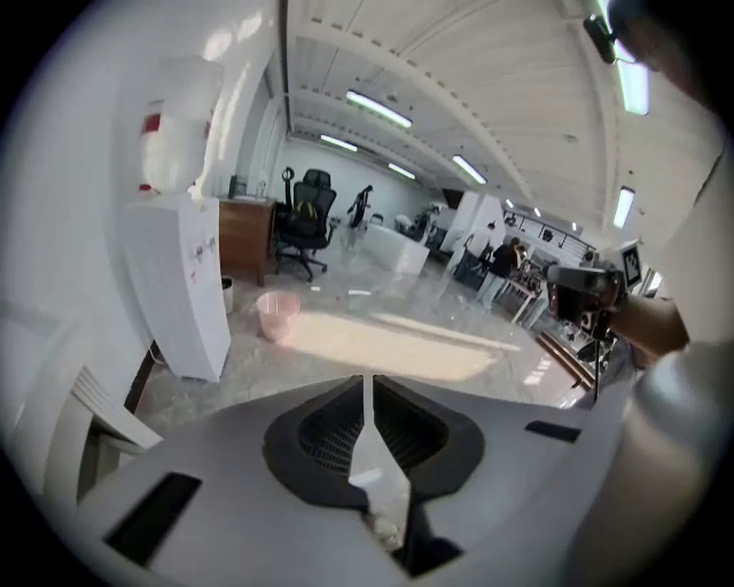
How much extra distance from the camera does point <274, 180> have compared with point <430, 374> in m?
=> 3.15 metres behind.
Is point <305, 283> nearer the camera than point <220, 328> is?
=> No
From where this photo was taken, how far away is point <484, 231> in m?
=> That's 4.18 metres.
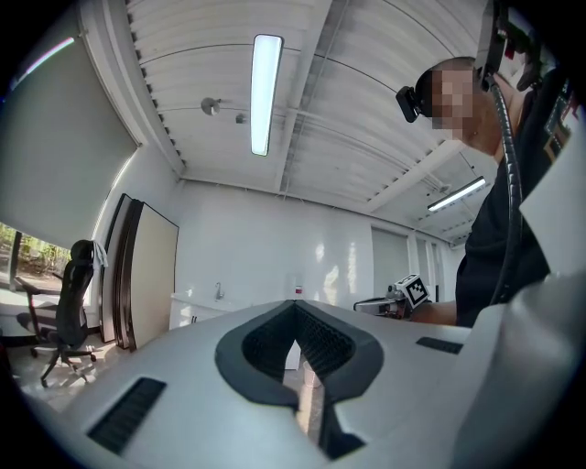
Is point <358, 174> nearer the camera than point <401, 240> is?
=> Yes
From where this photo was taken, how far away is point <187, 246> in m?
=> That's 2.00 metres.
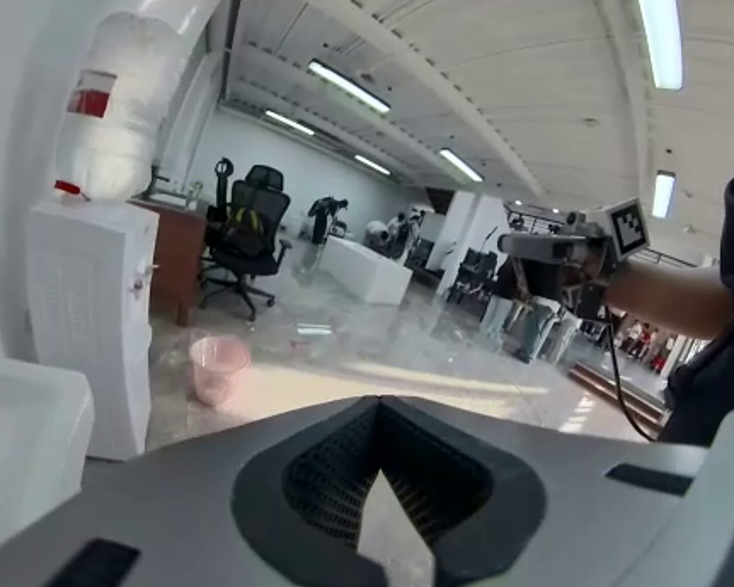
Is point <338, 80> nearer the camera than point <310, 126> is?
=> Yes
From where this photo was taken, how far away is point <217, 288> in m?
=> That's 2.12 metres.
